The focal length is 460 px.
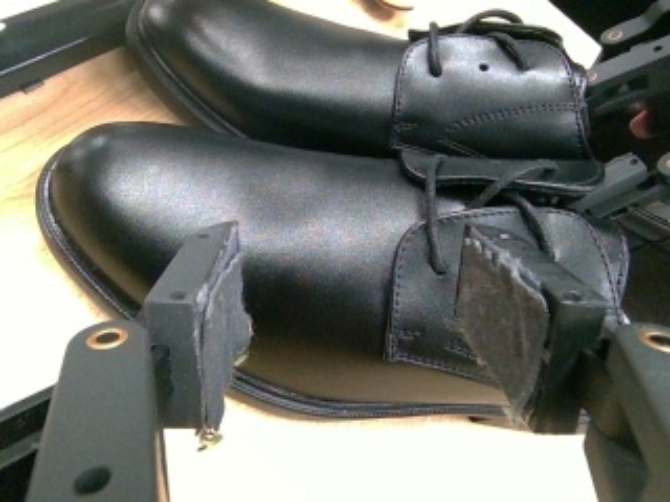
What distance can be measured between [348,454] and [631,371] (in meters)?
0.147

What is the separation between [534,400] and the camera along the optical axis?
0.079m

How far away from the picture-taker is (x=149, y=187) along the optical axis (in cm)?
14.9

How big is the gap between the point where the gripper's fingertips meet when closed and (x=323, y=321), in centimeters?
4.3

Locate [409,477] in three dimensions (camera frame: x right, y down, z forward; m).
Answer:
(0.031, 0.097, 0.195)

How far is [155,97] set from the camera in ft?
0.750

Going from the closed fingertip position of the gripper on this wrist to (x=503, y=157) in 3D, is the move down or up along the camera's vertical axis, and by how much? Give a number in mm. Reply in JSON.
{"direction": "up", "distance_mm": 40}

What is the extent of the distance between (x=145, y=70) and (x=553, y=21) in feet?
1.300

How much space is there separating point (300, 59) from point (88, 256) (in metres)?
0.116

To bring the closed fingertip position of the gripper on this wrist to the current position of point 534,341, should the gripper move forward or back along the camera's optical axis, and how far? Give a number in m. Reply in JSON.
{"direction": "back", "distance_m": 0.033}

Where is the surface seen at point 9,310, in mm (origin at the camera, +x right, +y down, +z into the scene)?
(-122, 22, 162)

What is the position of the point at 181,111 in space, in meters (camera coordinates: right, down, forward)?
(-0.072, -0.065, 0.206)

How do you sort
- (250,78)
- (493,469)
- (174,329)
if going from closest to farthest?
(174,329), (250,78), (493,469)

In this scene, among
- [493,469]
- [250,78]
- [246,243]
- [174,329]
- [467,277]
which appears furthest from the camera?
[493,469]

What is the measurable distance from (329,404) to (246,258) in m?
0.070

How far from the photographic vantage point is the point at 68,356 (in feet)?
0.204

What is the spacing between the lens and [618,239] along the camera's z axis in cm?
14.3

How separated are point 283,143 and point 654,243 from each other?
0.533 feet

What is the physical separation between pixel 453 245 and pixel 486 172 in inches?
1.05

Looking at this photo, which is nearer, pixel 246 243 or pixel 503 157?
pixel 246 243

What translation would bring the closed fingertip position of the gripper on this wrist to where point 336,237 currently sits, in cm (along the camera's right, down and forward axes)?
(-0.2, -0.6, 3.6)

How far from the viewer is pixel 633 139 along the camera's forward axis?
0.208 metres

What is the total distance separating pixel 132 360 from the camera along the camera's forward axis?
63 mm

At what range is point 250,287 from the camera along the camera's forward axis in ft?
0.482

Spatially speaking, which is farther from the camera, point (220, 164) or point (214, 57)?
point (214, 57)

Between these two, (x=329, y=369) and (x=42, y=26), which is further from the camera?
(x=42, y=26)

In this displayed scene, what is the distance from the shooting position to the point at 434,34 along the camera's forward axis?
0.611 feet
